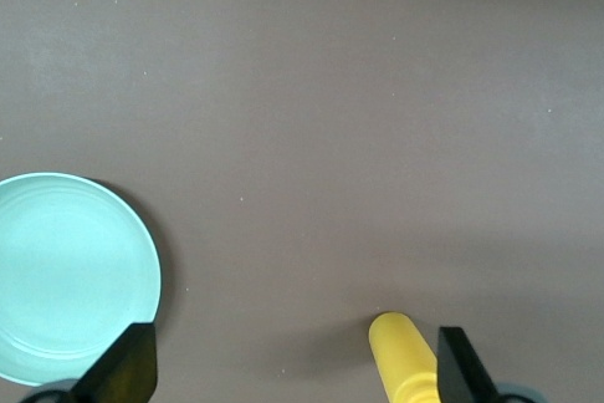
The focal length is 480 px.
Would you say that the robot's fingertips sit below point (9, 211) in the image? yes
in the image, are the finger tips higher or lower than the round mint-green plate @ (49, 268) lower
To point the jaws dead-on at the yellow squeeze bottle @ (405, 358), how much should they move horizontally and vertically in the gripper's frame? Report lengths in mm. 71 to the right, 121 down
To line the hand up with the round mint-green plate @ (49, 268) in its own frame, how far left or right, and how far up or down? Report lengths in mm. 256 to the left, 75 down
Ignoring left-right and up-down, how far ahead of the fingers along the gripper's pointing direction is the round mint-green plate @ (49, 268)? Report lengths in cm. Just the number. 28.6
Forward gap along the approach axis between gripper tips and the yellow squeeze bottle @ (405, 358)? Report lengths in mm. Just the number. 202
